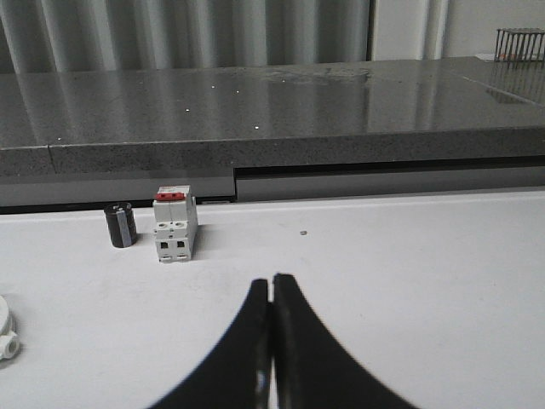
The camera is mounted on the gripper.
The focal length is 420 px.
(1) Find the depth of the surface at (65, 30). (in centimetres) Round it. Answer in JSON.
Solution: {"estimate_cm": 101}
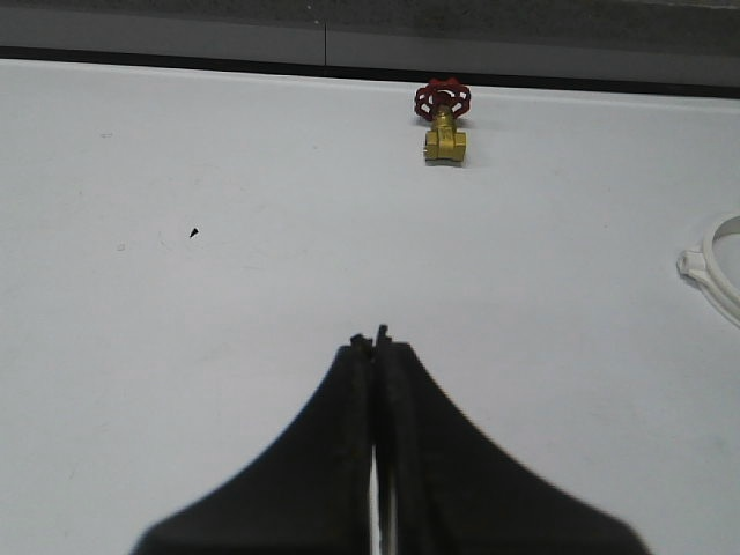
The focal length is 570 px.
(2) Find the depth of the surface at (44, 453). (in centimetres) Round it. Answer in JSON.
Solution: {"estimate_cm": 31}
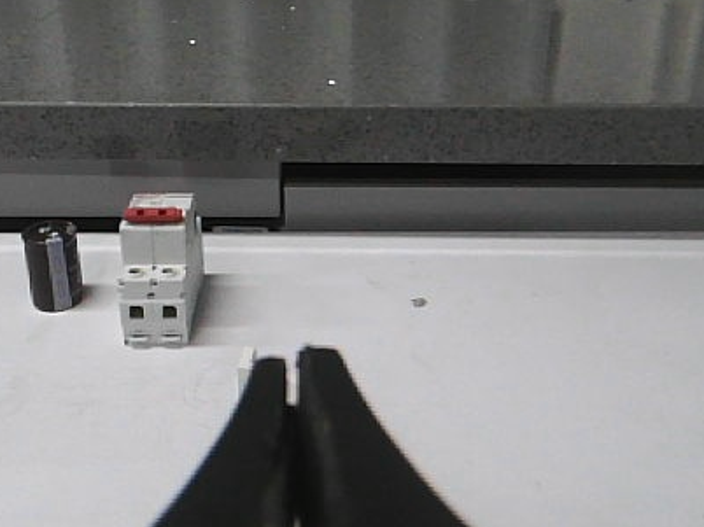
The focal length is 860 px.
(3) Find the depth of the surface at (198, 494). (in centimetres) Round it. Answer in JSON.
Solution: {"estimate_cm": 8}
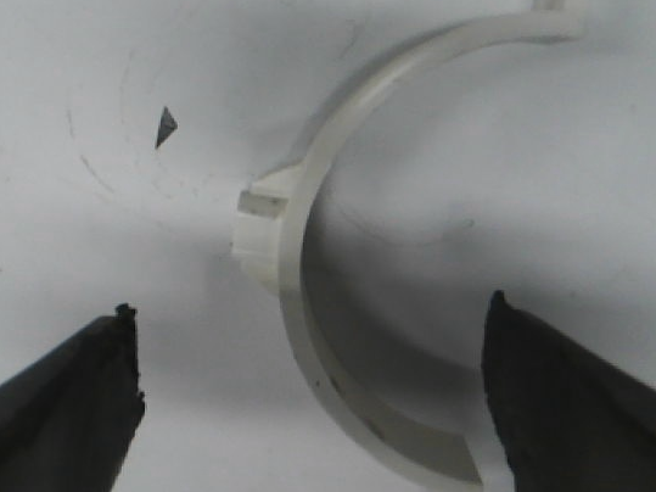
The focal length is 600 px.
(4) Find the depth of the surface at (139, 318). (in centimetres) Round it. Answer in JSON.
Solution: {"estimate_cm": 17}
